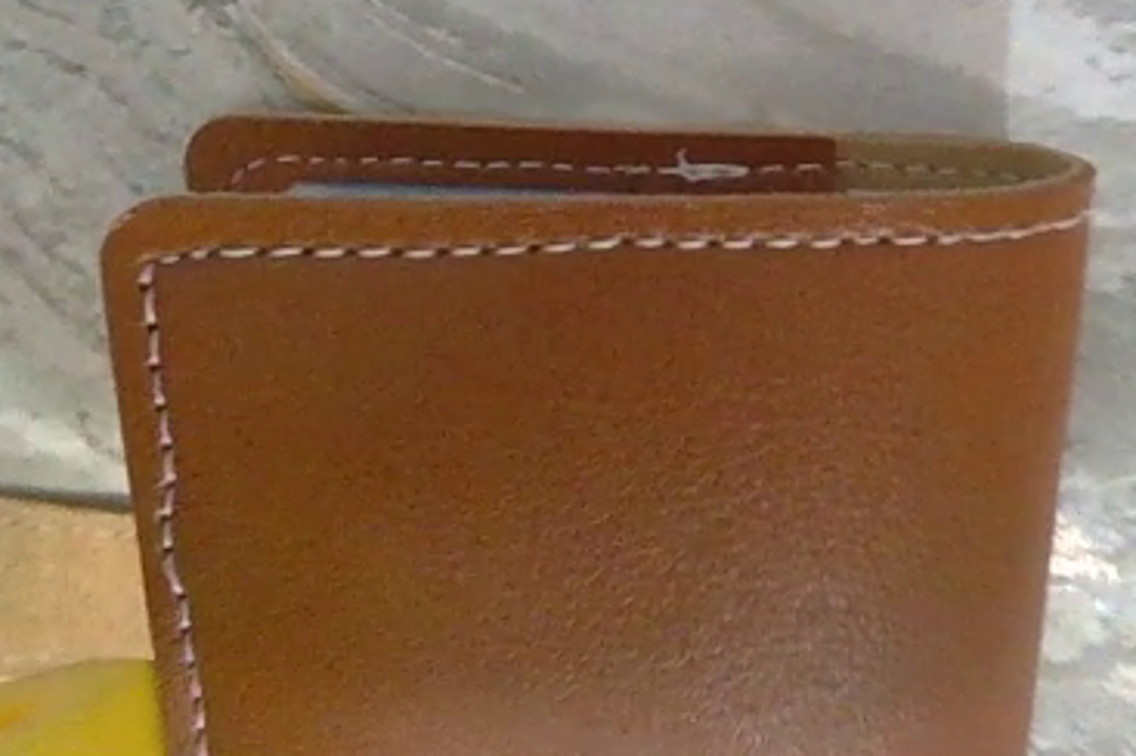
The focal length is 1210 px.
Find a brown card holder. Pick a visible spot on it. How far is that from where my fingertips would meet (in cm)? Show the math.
Where the fingertips would meet: at (729, 710), depth ≈ 9.3 cm
Brown card holder: at (620, 562), depth ≈ 9.0 cm
Ahead = object depth − fingertip depth = 9.0 − 9.3 = -0.3 cm
Right of the fingertips ≈ -0.8 cm
Down from the fingertips ≈ -1.2 cm
Distance = √(ahead² + right² + down²) = √((-0.3)² + (-0.8)² + (-1.2)²) = 1.5 cm
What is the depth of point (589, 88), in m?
0.107
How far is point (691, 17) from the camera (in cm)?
10.5
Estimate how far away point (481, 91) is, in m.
0.108
